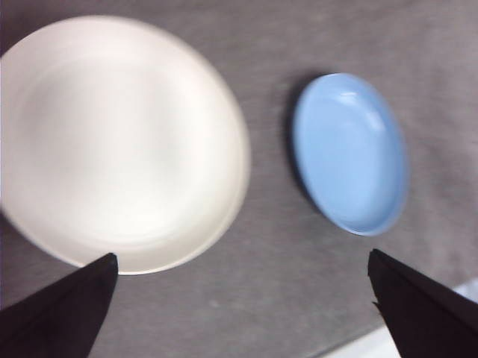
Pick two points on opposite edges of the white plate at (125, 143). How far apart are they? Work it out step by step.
Physical size ≈ 20.4 cm
Edges: (125, 19), (125, 273)
Size in the image = 273 - 19 = 254 px
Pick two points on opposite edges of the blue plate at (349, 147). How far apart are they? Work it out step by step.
Physical size ≈ 20.1 cm
Edges: (326, 75), (374, 234)
Size in the image = √((374 - 326)² + (234 - 75)²) = 166 px
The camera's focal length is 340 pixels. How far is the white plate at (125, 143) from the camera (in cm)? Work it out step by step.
Depth = focal length · physical size / size in the image = 340 · 20.4 / 254 = 27.3 cm
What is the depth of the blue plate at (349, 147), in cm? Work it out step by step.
Depth = focal length · physical size / size in the image = 340 · 20.1 / 166 = 41.2 cm
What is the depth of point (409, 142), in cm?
54.2
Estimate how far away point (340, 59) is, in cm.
47.8
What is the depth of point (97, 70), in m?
0.284
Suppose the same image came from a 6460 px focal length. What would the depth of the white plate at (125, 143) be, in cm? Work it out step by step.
Depth = focal length · physical size / size in the image = 6460 · 20.4 / 254 = 518.8 cm
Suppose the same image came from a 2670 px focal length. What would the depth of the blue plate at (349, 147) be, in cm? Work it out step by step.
Depth = focal length · physical size / size in the image = 2670 · 20.1 / 166 = 323.3 cm
